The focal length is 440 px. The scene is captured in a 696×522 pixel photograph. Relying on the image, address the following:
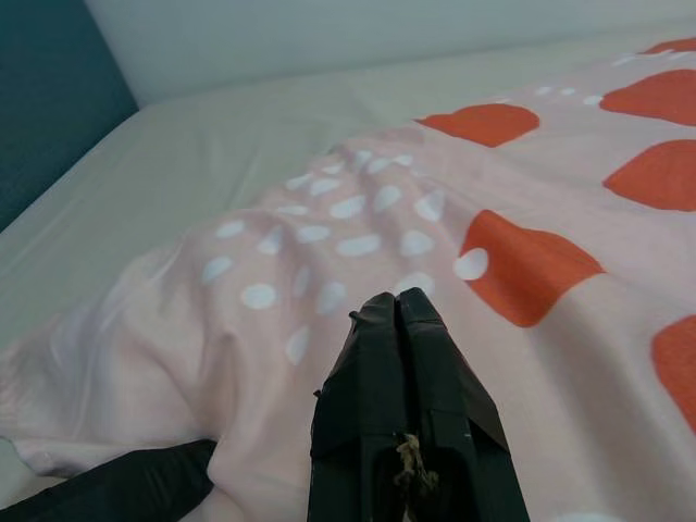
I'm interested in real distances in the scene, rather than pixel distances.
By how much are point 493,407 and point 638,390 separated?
0.051m

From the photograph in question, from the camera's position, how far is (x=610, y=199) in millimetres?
169

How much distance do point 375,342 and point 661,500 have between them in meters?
0.070

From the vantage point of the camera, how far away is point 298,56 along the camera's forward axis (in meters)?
0.855

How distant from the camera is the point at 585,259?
0.455 feet

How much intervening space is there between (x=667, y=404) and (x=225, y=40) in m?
0.928

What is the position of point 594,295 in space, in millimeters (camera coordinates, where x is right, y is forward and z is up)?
(67, 120, -10)

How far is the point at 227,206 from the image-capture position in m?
0.534

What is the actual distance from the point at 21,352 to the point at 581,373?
222 mm

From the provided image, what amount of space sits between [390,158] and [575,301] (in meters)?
0.122

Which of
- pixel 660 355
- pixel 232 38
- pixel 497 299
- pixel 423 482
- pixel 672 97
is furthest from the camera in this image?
pixel 232 38

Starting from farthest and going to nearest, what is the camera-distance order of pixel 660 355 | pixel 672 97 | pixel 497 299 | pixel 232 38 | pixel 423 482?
1. pixel 232 38
2. pixel 672 97
3. pixel 497 299
4. pixel 660 355
5. pixel 423 482

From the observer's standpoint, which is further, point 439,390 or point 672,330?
point 672,330

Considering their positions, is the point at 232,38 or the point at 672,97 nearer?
the point at 672,97

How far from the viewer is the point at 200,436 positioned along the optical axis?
0.151m

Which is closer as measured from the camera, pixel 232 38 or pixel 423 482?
pixel 423 482

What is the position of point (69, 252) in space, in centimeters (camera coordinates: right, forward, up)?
(-33.5, 53.1, 0.6)

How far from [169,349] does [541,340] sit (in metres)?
0.125

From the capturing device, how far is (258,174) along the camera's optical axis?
1.897ft

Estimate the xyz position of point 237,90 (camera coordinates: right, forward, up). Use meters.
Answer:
(-0.209, 0.839, 0.317)

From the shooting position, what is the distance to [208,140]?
27.93 inches

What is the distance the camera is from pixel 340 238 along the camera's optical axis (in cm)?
17.9

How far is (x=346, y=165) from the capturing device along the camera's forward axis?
0.746 ft
